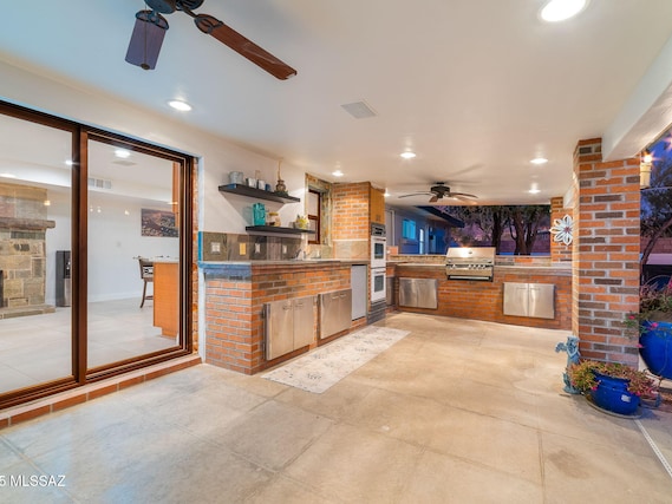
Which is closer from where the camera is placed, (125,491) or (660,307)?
(125,491)

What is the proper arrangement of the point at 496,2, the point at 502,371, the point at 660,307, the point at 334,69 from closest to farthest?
the point at 496,2 < the point at 334,69 < the point at 660,307 < the point at 502,371

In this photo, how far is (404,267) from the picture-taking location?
21.0 ft

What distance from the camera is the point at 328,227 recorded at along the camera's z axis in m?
5.53

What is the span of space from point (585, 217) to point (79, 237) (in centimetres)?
443

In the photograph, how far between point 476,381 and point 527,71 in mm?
2511

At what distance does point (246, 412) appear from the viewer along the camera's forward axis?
234 centimetres

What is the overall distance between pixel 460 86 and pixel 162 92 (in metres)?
2.23

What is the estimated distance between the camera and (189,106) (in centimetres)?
273

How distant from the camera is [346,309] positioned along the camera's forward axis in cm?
443

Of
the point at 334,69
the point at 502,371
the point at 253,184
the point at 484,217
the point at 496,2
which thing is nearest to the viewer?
the point at 496,2

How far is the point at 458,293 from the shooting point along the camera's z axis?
589 cm

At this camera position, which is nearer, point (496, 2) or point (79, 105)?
point (496, 2)

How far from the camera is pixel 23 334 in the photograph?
3.89 meters

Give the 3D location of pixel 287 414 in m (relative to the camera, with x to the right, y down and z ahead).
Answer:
(-0.35, 1.17, 2.31)

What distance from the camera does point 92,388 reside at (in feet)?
8.44

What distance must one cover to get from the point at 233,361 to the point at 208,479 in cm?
159

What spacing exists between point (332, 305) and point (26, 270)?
4.44m

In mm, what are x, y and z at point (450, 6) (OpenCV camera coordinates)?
(547, -1174, 1531)

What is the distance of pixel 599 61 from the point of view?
1.94 m

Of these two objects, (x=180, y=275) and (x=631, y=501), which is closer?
(x=631, y=501)

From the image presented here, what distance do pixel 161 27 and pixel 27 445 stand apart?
245 centimetres

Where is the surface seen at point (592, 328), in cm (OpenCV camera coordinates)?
(235, 71, 293)
